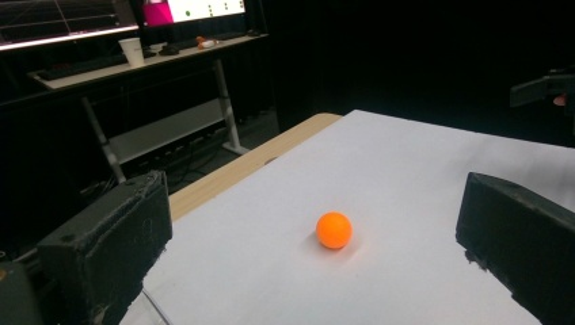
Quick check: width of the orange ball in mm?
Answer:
39 mm
